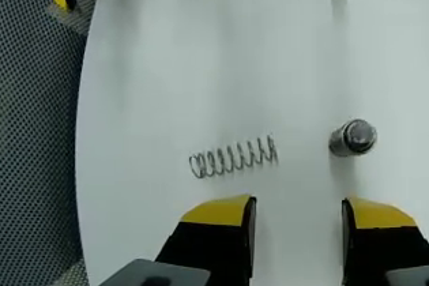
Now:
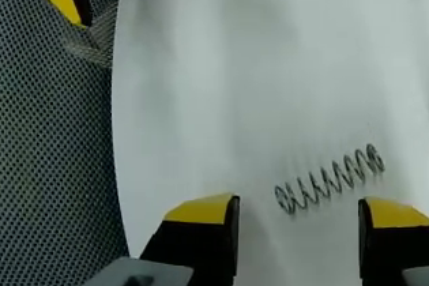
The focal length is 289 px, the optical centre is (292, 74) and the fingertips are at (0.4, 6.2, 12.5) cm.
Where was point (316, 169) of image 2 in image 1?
[224, 147]
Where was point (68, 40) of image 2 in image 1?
[55, 10]
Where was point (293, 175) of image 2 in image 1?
[207, 149]
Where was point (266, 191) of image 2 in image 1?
[185, 158]
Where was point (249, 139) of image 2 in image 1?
[187, 122]
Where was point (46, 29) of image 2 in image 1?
out of view
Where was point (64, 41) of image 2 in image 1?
[52, 10]
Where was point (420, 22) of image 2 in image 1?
[339, 43]
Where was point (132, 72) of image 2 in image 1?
[104, 48]
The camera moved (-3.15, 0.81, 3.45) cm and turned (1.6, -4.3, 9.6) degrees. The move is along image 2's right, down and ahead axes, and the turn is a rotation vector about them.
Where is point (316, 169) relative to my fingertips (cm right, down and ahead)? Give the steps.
Same point in image 1: (224, 147)
Lens distortion: small
Corrected for the turn = (224, 147) rotated by (-1.6, 4.3, -9.6) degrees = (260, 163)
Parallax in x = 260 - 316 = -56 px
Pixels from centre = 260 - 292 = -32 px
Depth = (focal length · move right - pixels from centre · move ahead) / parallax = (289 · (-3.15) - (-32) · 3.45) / (-56) = (-910.35 - (-110.4)) / (-56) = -799.95 / (-56) = 14.3 cm
Right of the camera ≈ 1.2 cm
Down from the camera ≈ 4.9 cm
From the fingertips = (right, down, depth) - fingertips = (1.2, 4.9, 14.3) - (0.4, 6.2, 12.5) = (0.8, -1.3, 1.8) cm
If I closed now, would that point be between the fingertips? no
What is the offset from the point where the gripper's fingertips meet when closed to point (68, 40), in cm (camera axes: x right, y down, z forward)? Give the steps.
Same point in image 1: (55, 10)
Lens distortion: too large to triangulate
Depth ≈ 17.0 cm
Right of the camera ≈ -17.0 cm
Down from the camera ≈ -2.6 cm
From the fingertips = (right, down, depth) - fingertips = (-17.0, -2.6, 17.0) - (0.4, 6.2, 12.5) = (-17.4, -8.8, 4.5) cm
If I closed now, would that point be between the fingertips? no
